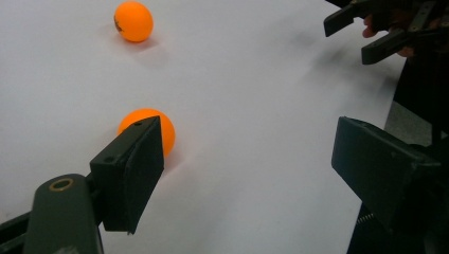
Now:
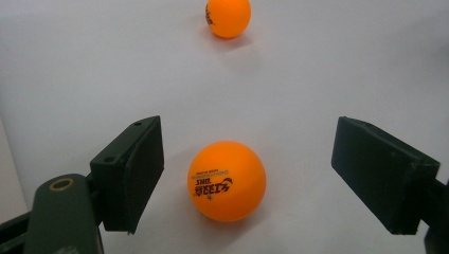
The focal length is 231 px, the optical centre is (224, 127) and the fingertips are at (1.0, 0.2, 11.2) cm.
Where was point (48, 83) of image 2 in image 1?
out of view
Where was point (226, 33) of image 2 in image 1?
[135, 38]
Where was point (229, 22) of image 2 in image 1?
[136, 29]
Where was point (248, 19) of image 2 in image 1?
[151, 25]
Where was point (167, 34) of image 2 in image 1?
[83, 42]
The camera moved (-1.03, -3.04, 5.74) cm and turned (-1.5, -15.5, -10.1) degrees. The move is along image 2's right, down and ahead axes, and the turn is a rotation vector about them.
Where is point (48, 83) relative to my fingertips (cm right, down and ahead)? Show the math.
Match in image 1: out of view, so can't triangulate
Depth by eye: about 16.5 cm
Right of the camera: about -12.8 cm
Down from the camera: about -3.2 cm
From the fingertips = (right, down, depth) - fingertips = (-12.8, -3.2, 16.5) - (1.0, 0.2, 11.2) = (-13.8, -3.4, 5.3) cm
Between the fingers? no
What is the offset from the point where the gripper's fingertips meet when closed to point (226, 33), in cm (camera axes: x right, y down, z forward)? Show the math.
Match in image 1: (135, 38)
Lens distortion: small
Without the rotation = (135, 38) rotated by (1.5, 15.5, 10.1) degrees = (217, 28)
Disparity in x = 217 - 226 = -9 px, too small to triangulate
Depth by eye: about 20.1 cm
Right of the camera = (x - centre x) * depth / focal length = (226 - 224) * 20.1 / 231 = 0.2 cm
Down from the camera = (y - centre y) * depth / focal length = (33 - 127) * 20.1 / 231 = -8.2 cm
From the fingertips = (right, down, depth) - fingertips = (0.2, -8.2, 20.1) - (1.0, 0.2, 11.2) = (-0.8, -8.4, 8.9) cm
Between the fingers? no
